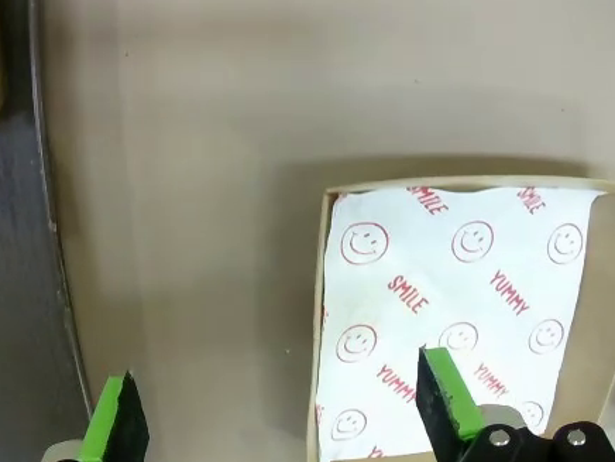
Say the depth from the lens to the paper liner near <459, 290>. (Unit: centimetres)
20.3 centimetres
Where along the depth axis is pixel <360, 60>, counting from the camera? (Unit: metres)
0.174 metres
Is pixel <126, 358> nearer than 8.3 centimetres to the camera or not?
No
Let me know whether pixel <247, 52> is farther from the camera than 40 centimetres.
No
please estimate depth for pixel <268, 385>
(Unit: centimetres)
21.0 centimetres
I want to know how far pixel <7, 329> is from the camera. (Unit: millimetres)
192 millimetres
